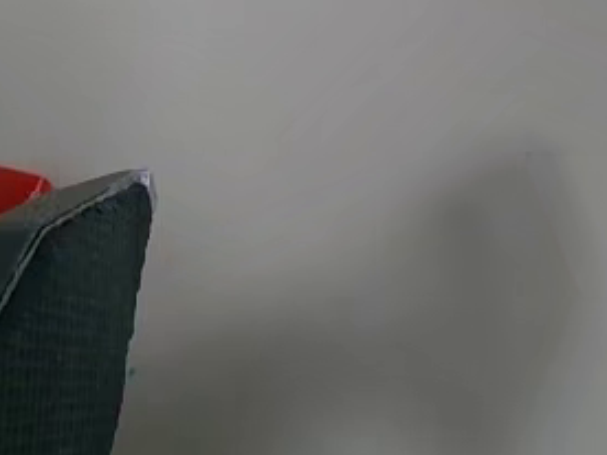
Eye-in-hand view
Of the point at [289, 300] and the point at [108, 214], which one is farther from the camera?
The point at [289, 300]

Of the point at [135, 183] and the point at [575, 363], which one is farther from the camera?
The point at [575, 363]

Of the point at [27, 370] and the point at [260, 143], which one is farther from the camera?
The point at [260, 143]

